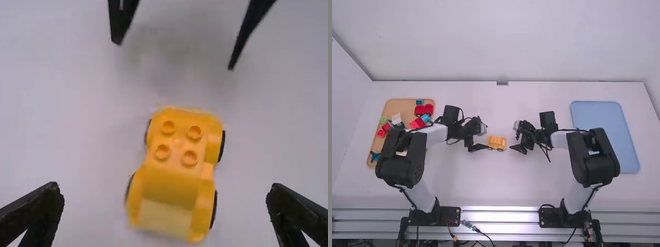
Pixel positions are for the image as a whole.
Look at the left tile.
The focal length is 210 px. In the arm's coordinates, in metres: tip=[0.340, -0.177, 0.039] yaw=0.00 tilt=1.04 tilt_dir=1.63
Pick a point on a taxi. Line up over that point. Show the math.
Taxi: at (175, 173)
Spot straight below the gripper: (172, 211)
Offset right in the image ≈ 0.004 m
Offset up in the image ≈ 0.019 m
Image right, in the arm's axes = (cos(yaw), sin(yaw)) = (cos(0.00), sin(0.00)) = (1.000, 0.000)
Image up, in the arm's axes = (-sin(yaw), cos(yaw)) = (0.000, 1.000)
Move = offset right * image right + offset up * image up = 0.004 * (1.000, 0.000) + 0.019 * (0.000, 1.000) = (0.004, 0.019) m
Target = tip + move = (0.340, -0.177) + (0.004, 0.019) = (0.344, -0.158) m
Distance to move = sqrt(0.004^2 + 0.019^2) = 0.019 m
Already lined up (within 0.02 m)? 0.019 < 0.02, so yes
